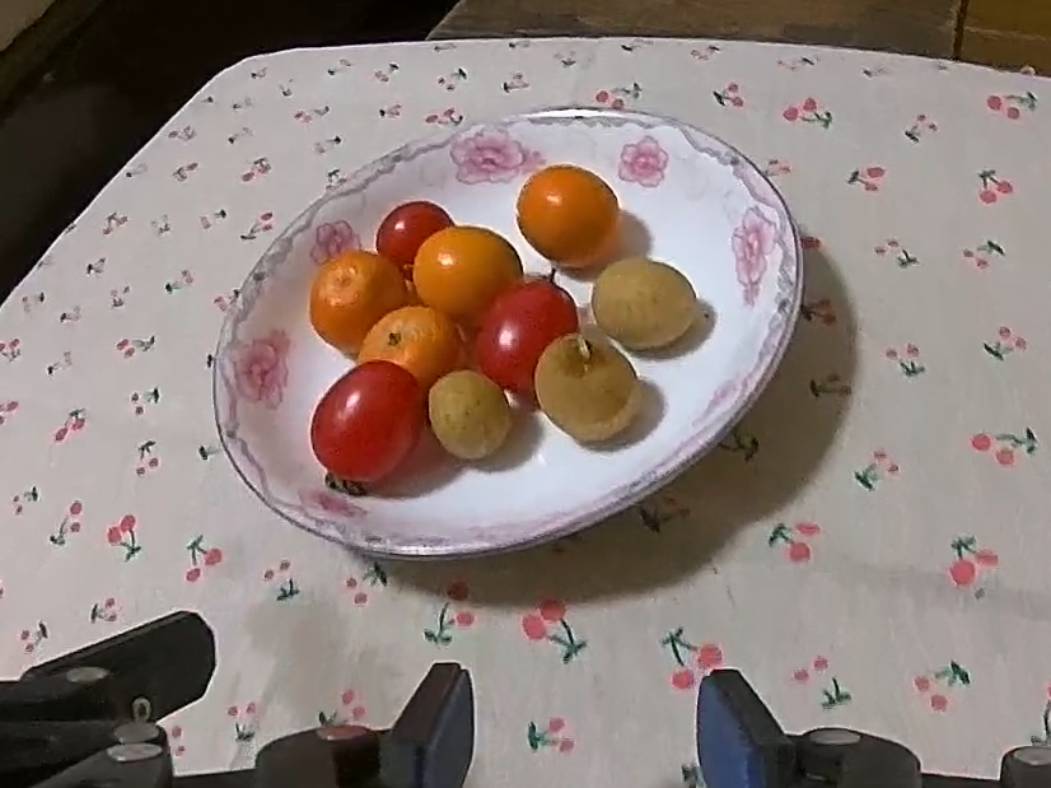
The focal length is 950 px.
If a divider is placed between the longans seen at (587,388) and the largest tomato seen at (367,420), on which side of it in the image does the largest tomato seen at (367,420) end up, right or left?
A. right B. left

B.

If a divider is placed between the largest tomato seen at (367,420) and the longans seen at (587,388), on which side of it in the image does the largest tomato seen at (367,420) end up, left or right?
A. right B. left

B.

